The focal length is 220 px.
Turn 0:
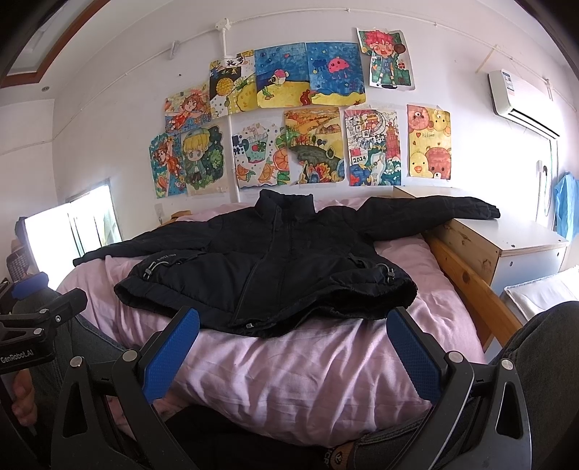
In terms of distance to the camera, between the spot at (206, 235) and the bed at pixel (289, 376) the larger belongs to the spot at (206, 235).
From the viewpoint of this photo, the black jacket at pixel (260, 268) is 482 millimeters away.
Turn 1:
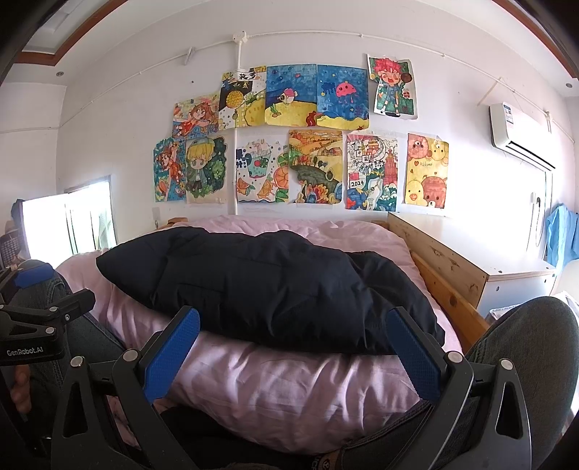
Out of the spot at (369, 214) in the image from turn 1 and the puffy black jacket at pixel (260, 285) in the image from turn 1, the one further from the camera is the spot at (369, 214) in the image from turn 1.
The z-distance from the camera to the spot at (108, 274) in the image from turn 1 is 258 millimeters.
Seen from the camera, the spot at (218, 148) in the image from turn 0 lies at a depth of 991 millimeters.
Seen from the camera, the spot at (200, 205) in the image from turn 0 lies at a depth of 1130 millimeters.
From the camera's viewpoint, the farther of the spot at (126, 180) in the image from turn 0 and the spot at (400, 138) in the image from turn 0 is the spot at (126, 180) in the image from turn 0.
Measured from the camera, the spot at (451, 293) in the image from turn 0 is 350 millimeters away.
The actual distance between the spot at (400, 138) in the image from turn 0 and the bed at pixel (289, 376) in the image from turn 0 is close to 1018 millimeters.
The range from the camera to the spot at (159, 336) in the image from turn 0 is 78 millimeters.
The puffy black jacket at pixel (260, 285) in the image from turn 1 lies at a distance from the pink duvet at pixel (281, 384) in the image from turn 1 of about 132 millimeters.
